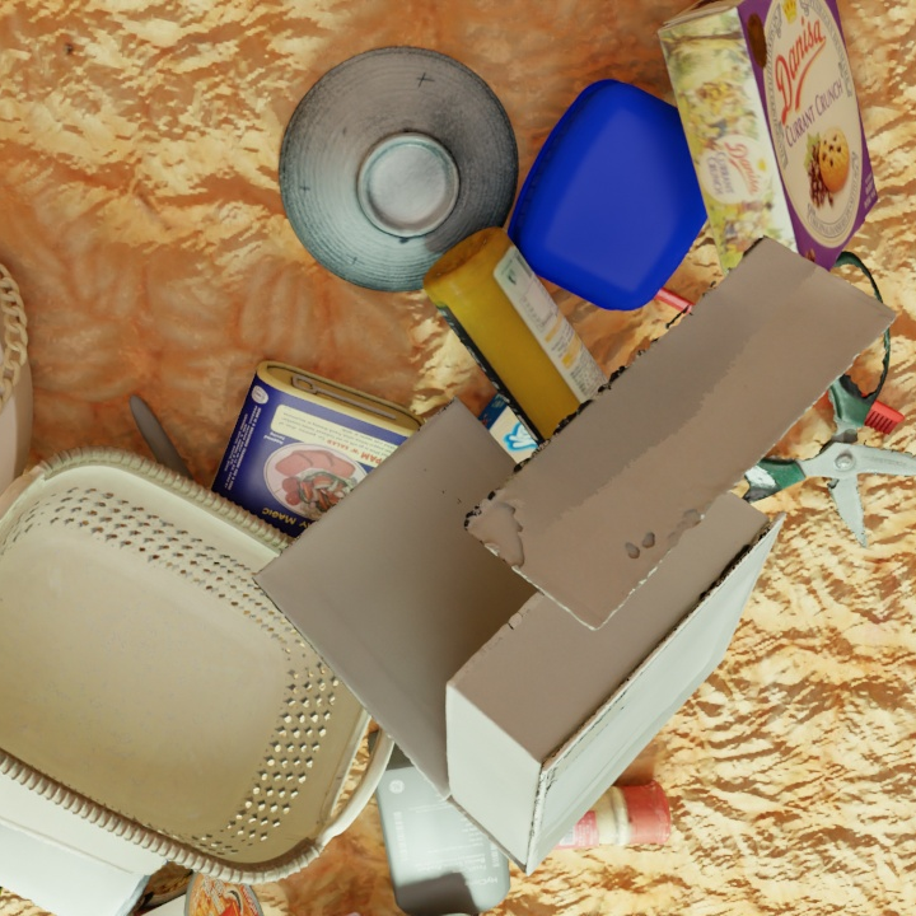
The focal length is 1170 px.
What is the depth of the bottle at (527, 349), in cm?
65.2
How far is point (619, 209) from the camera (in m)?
0.610
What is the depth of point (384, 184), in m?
0.611
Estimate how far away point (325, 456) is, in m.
0.669
